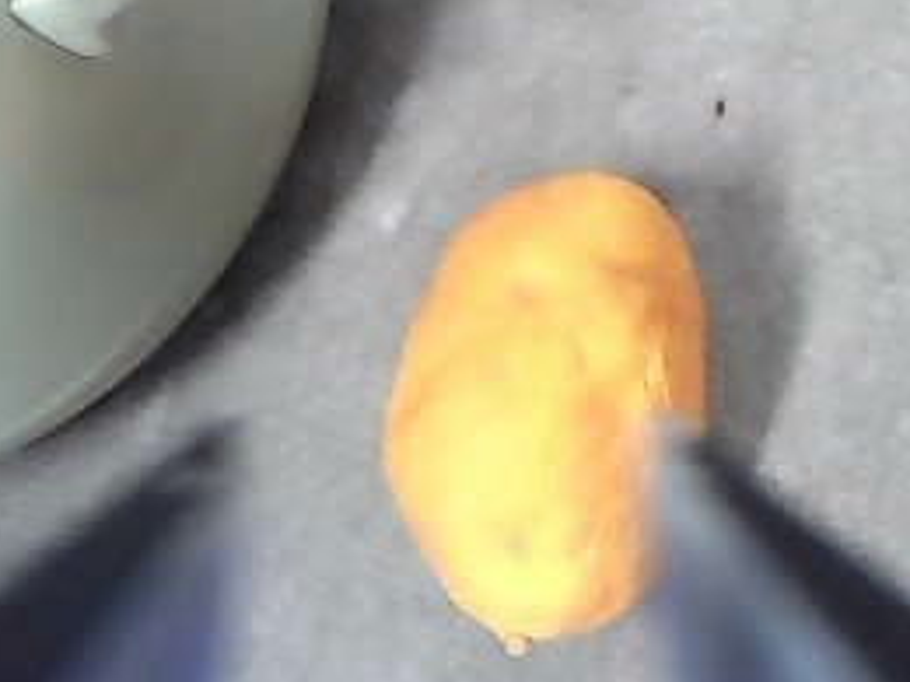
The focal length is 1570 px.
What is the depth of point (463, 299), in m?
0.316
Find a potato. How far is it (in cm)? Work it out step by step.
Pixel: (544, 407)
Endpoints: (469, 613), (628, 180)
Size in pixels = √((628 − 469)² + (613 − 180)²) = 461 px
Real size ≈ 9.1 cm
Distance from the camera = focal length × real size / size in pixels = 1570 × 9.1 / 461 = 31.0 cm
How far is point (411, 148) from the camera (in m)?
0.400
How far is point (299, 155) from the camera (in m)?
0.414
